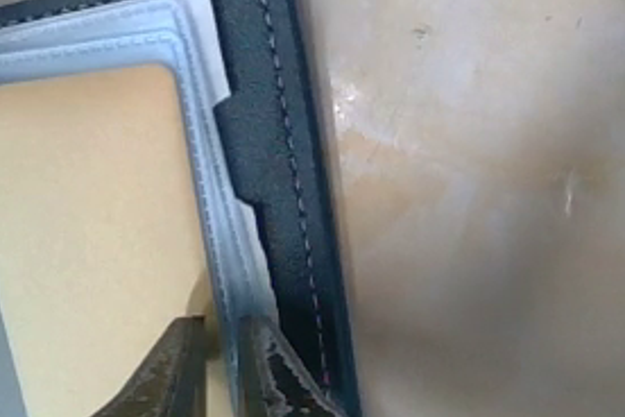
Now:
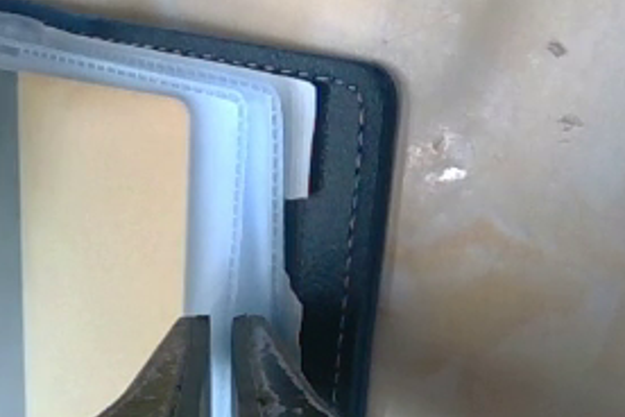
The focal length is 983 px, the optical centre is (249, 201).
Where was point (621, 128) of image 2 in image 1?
[465, 30]
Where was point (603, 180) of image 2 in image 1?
[454, 78]
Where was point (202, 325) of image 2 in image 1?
moved
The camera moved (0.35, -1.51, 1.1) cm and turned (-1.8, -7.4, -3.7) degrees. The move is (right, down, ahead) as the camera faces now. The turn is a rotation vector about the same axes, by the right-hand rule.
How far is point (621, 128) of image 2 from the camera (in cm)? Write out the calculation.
Same point in image 1: (465, 30)
Lens distortion: small
With the camera's turn undone = (465, 30) rotated by (1.8, 7.4, 3.7) degrees = (617, 10)
Disparity in y = 10 - 128 = -118 px
Pixels from centre = 10 - 201 = -191 px
Depth = (focal length * move down - pixels from centre * move ahead) / disparity = (983 * (-1.51) - (-191) * 1.1) / (-118) = (-1484.33 - (-210.1)) / (-118) = -1274.23 / (-118) = 10.8 cm
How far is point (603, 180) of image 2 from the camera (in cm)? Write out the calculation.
Same point in image 1: (454, 78)
Lens distortion: small
With the camera's turn undone = (454, 78) rotated by (1.8, 7.4, 3.7) degrees = (601, 60)
Disparity in y = 60 - 180 = -120 px
Pixels from centre = 60 - 201 = -141 px
Depth = (focal length * move down - pixels from centre * move ahead) / disparity = (983 * (-1.51) - (-141) * 1.1) / (-120) = (-1484.33 - (-155.1)) / (-120) = -1329.23 / (-120) = 11.1 cm
